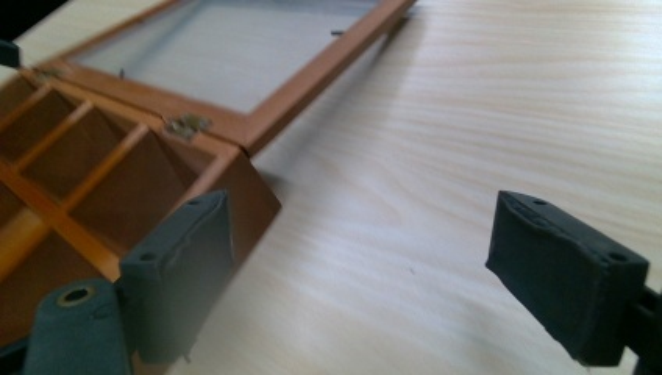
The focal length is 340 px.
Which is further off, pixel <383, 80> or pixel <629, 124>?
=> pixel <383, 80>
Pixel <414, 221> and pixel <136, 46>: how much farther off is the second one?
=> 18.9cm
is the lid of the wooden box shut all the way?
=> no, it's open
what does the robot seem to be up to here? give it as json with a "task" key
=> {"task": "seems to be working with an open wooden compartment box, maybe closing its lid or reaching for it"}
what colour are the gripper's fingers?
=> dark grey, almost black
